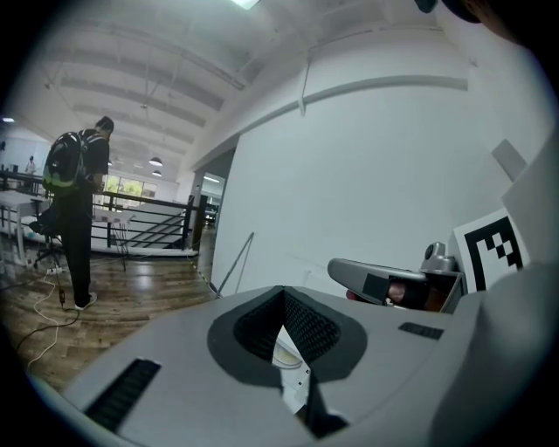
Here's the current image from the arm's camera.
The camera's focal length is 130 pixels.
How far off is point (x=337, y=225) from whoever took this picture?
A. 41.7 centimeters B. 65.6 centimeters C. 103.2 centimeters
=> B.
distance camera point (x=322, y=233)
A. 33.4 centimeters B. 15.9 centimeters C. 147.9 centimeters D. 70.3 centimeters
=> D.
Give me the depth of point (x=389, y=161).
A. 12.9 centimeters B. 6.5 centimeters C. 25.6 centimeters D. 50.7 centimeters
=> D.
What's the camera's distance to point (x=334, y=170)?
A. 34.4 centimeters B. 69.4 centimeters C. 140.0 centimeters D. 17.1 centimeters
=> B.
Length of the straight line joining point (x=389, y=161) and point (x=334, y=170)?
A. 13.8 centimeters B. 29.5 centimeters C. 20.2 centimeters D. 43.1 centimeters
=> B.
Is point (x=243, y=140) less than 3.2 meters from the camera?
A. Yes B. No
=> A.
